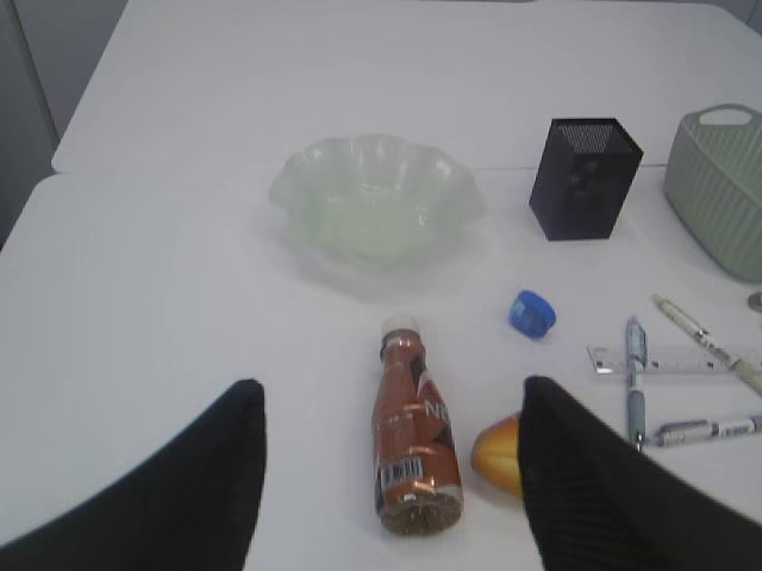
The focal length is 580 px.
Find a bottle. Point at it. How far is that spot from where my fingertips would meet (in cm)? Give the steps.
Where the fingertips would meet: at (392, 419), depth ≈ 12.0 cm
Bottle: at (419, 494), depth ≈ 36.1 cm
Forward = object depth - fingertip depth = 36.1 - 12.0 = 24.1 cm
Right of the fingertips ≈ 2.1 cm
Down from the fingertips ≈ 10.9 cm
Straight-line distance = √(forward² + right² + down²) = √(24.1² + 2.1² + 10.9²) = 26.5 cm
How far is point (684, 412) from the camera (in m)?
0.483
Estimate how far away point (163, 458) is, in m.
0.087
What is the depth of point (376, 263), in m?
0.580
